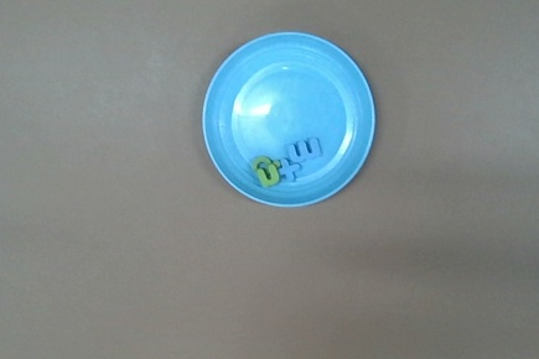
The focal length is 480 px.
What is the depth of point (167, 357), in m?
0.65
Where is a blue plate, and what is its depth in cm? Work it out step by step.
Location: (288, 88)
Edge pixels: (288, 32), (288, 207)
Apparent size = 207 - 32 = 175 px
True size ≈ 20.0 cm
Depth = focal length * true size / apparent size = 480 * 20.0 / 175 = 54.9 cm
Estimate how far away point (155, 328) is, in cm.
64.4
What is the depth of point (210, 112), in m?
0.56
